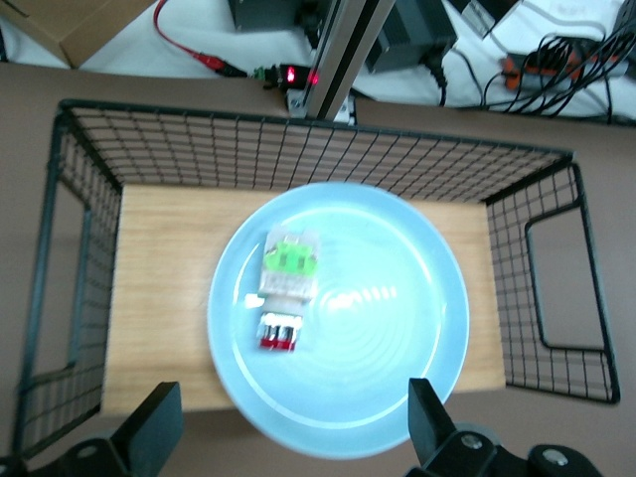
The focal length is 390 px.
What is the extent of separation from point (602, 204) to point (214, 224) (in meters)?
0.584

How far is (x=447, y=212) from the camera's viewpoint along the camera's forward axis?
322 millimetres

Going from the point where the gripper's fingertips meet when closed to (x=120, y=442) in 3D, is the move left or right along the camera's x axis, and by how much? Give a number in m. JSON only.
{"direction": "left", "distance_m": 0.049}

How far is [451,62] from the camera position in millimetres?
565

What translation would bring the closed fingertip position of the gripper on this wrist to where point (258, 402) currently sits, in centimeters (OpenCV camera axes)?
(-2.9, 3.9, 7.9)

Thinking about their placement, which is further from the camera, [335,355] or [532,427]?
[532,427]

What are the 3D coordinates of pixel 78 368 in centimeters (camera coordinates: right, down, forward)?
(-15.7, 8.1, 24.6)

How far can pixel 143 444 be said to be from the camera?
0.389 ft

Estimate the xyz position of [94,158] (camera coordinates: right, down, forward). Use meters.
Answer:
(-0.131, -0.049, 0.222)

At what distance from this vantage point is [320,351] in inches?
10.60

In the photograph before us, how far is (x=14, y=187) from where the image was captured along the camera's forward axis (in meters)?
0.393

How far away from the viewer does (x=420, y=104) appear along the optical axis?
531mm

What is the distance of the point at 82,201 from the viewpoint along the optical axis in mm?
215

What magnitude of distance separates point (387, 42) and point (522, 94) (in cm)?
24.5

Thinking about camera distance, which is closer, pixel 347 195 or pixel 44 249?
pixel 44 249

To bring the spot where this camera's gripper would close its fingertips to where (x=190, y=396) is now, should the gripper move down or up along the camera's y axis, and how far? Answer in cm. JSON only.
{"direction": "down", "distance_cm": 3.6}

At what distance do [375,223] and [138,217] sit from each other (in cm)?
16.9

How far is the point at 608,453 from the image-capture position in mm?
492

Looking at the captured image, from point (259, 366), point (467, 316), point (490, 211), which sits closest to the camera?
point (259, 366)

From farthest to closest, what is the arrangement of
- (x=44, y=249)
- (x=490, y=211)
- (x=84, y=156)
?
(x=490, y=211)
(x=84, y=156)
(x=44, y=249)

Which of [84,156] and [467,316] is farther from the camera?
[467,316]

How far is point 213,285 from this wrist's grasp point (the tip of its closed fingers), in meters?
0.103

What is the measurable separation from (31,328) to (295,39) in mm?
477

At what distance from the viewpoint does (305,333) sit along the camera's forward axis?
26.8cm

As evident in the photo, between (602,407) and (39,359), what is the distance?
66.6cm

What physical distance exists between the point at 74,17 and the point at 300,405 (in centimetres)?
45.3

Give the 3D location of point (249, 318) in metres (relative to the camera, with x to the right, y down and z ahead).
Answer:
(-0.048, 0.051, 0.259)
